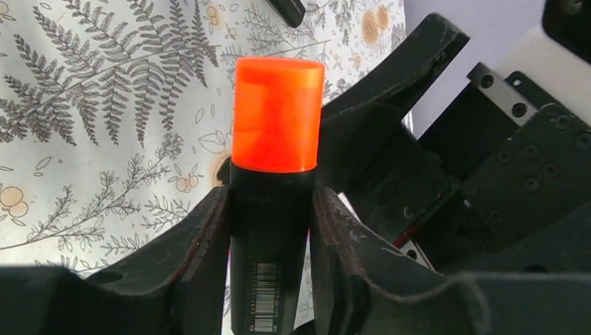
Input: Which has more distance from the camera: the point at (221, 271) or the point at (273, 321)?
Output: The point at (273, 321).
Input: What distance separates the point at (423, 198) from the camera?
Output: 0.190 meters.
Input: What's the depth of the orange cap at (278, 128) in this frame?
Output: 0.124 meters.
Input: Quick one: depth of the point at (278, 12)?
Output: 0.363 meters.
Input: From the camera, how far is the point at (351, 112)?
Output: 0.184 meters.
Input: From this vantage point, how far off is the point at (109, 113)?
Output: 0.243 meters.
